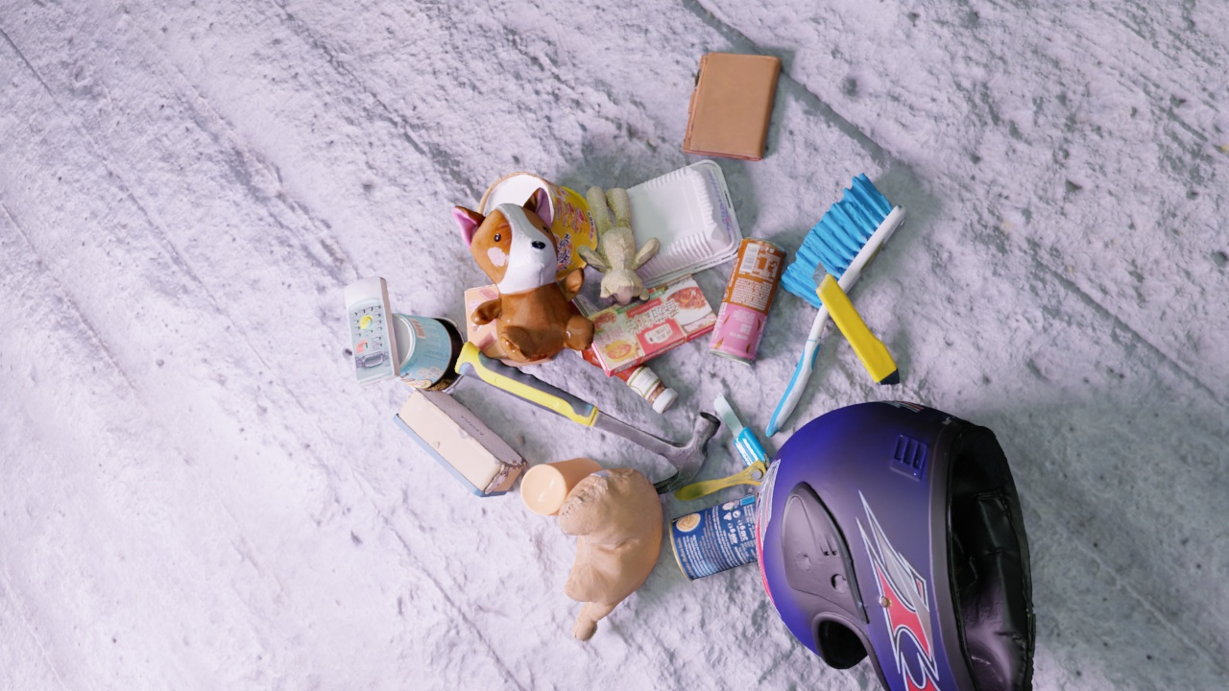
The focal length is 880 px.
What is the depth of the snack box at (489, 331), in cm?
113.8
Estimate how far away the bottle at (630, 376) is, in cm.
110.9
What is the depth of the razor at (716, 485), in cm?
104.7
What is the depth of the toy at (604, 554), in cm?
103.8
